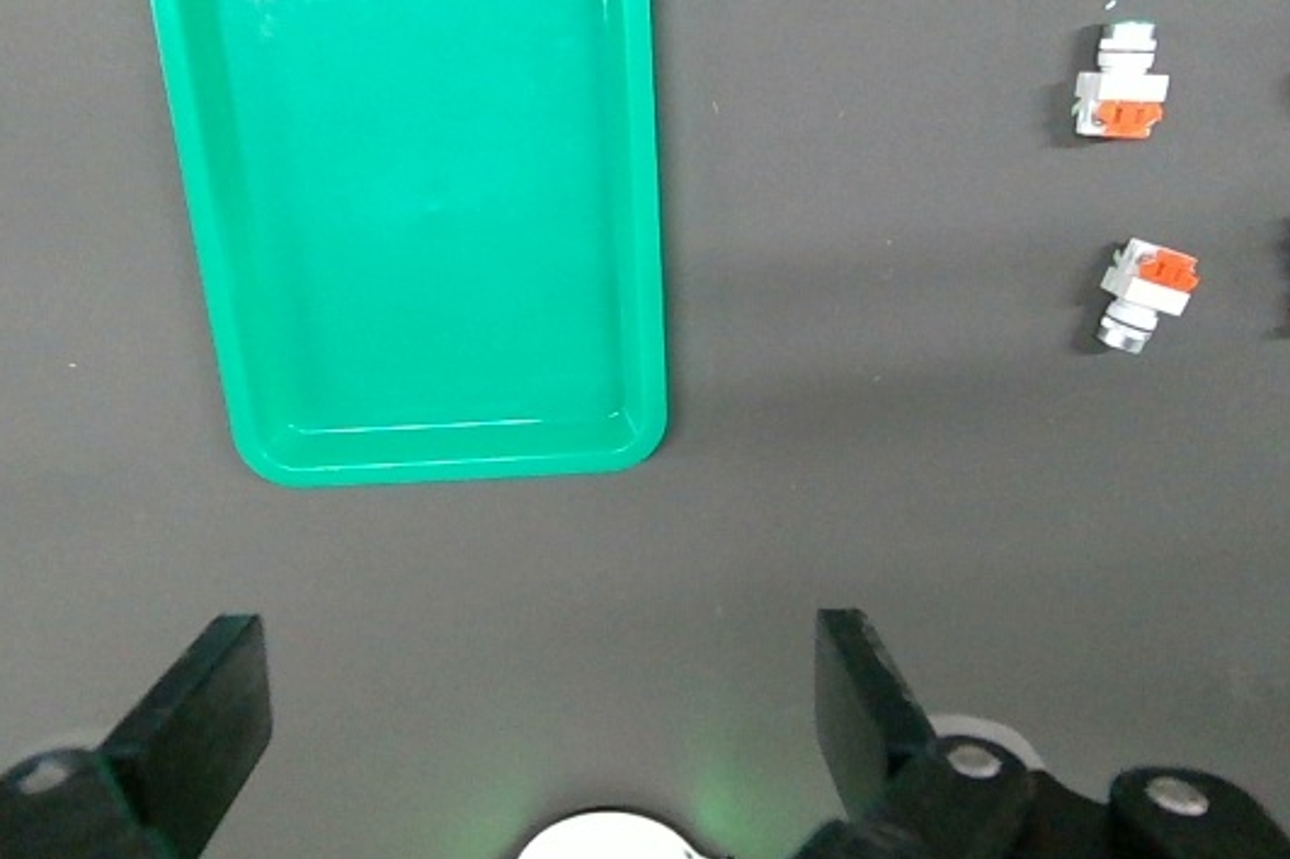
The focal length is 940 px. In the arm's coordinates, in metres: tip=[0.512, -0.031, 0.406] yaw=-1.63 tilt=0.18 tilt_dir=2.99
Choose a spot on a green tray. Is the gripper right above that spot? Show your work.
Green tray: at (411, 88)
Where the gripper would land: (596, 240)
Error right in the picture ~ -0.104 m
Error up in the picture ~ 0.091 m
Picture right, in the arm's axes = (cos(yaw), sin(yaw)) = (cos(-1.63), sin(-1.63)) = (-0.059, -0.998)
Picture up, in the arm's axes = (-sin(yaw), cos(yaw)) = (0.998, -0.059)
Move = error right * picture right + error up * picture up = -0.104 * (-0.059, -0.998) + 0.091 * (0.998, -0.059) = (0.097, 0.098) m
New position = tip + move = (0.512, -0.031) + (0.097, 0.098) = (0.609, 0.067) m
Distance to move = sqrt(0.097**2 + 0.098**2) = 0.138 m
Lined up (within 0.02 m)? 0.138 >= 0.02, so no
